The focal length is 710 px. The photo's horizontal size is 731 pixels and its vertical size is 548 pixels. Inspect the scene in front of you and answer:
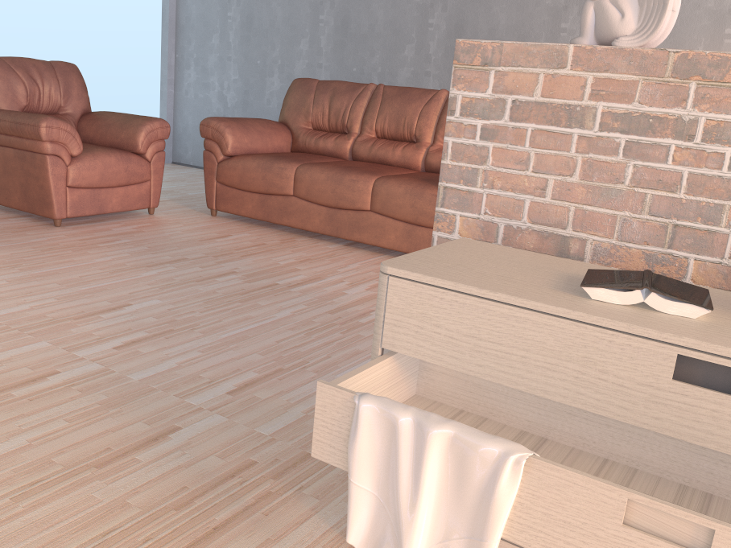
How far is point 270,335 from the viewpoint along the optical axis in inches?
105

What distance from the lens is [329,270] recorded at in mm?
3690

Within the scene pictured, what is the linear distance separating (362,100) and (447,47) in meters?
1.08

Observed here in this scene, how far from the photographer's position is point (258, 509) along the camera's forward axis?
1587 mm

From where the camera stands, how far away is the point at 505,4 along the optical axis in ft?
17.2

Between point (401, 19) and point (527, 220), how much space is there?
4.49 metres

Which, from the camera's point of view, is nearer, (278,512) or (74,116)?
(278,512)

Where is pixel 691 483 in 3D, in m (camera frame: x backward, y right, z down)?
(-1.24, 0.56, 0.36)

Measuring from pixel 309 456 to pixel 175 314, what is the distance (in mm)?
1185

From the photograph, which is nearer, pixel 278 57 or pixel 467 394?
pixel 467 394

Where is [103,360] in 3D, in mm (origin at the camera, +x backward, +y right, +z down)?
(-2305, -852, 280)

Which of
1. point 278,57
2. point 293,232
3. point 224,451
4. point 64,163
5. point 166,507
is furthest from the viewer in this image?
point 278,57

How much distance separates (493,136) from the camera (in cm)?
165

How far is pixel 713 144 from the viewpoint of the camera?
1.42 meters

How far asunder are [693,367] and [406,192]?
2924mm

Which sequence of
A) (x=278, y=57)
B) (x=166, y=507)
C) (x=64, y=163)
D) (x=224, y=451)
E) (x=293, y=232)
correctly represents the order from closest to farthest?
1. (x=166, y=507)
2. (x=224, y=451)
3. (x=64, y=163)
4. (x=293, y=232)
5. (x=278, y=57)

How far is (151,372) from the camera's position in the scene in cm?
225

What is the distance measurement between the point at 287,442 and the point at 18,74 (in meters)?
3.57

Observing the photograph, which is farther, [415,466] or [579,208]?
[579,208]

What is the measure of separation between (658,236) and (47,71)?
4240 millimetres

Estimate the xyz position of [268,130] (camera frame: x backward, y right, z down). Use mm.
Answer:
(-4942, -673, -994)

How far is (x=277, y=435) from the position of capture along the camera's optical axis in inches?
75.8

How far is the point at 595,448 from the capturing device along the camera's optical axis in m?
1.32
